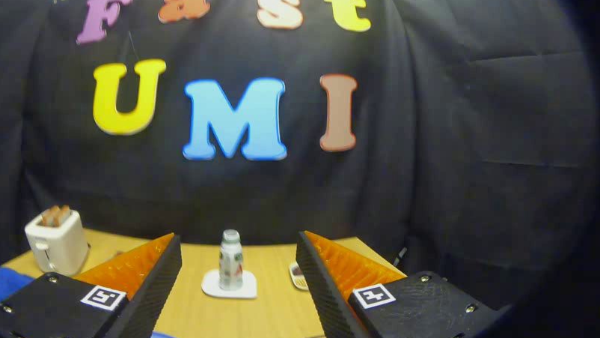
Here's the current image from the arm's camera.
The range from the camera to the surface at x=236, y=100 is 29.2 inches.
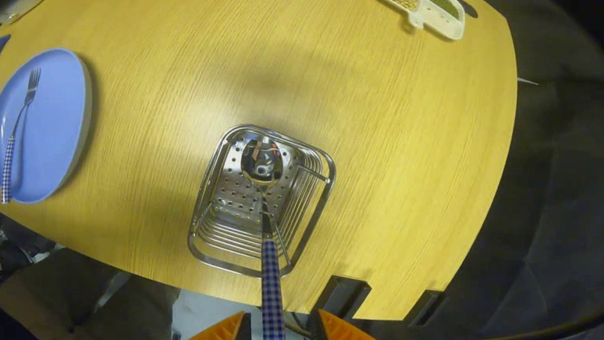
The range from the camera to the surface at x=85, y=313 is 9.8 inches.
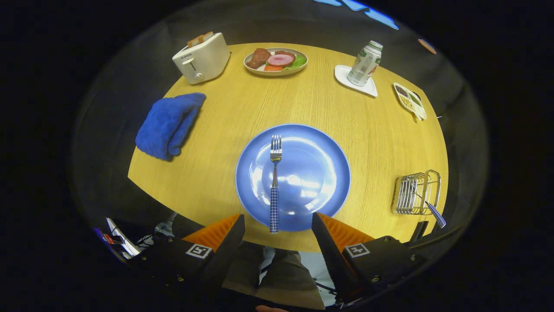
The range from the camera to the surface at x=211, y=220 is 9.7 inches.
